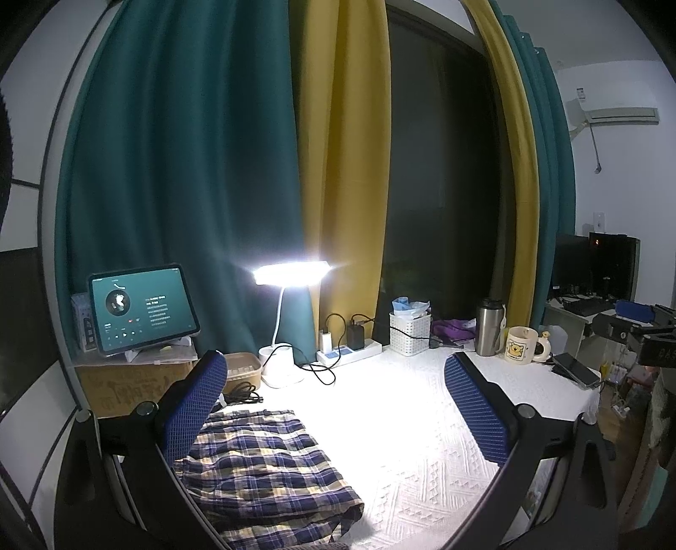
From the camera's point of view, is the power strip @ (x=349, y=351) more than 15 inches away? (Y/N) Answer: Y
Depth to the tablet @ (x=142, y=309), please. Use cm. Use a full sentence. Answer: The estimated depth of the tablet @ (x=142, y=309) from the camera is 42.8 centimeters.
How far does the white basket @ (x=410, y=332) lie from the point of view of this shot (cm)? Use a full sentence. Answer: From the viewpoint of this photo, the white basket @ (x=410, y=332) is 69.9 centimeters away.
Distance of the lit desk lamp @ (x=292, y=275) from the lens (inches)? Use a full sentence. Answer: Looking through the camera, the lit desk lamp @ (x=292, y=275) is about 19.4 inches away.
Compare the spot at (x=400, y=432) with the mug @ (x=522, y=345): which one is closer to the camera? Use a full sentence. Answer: For the spot at (x=400, y=432) versus the mug @ (x=522, y=345), closer to the camera is the spot at (x=400, y=432).
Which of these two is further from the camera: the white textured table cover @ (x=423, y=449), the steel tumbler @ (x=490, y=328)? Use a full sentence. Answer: From the camera's viewpoint, the farther of the white textured table cover @ (x=423, y=449) and the steel tumbler @ (x=490, y=328) is the steel tumbler.
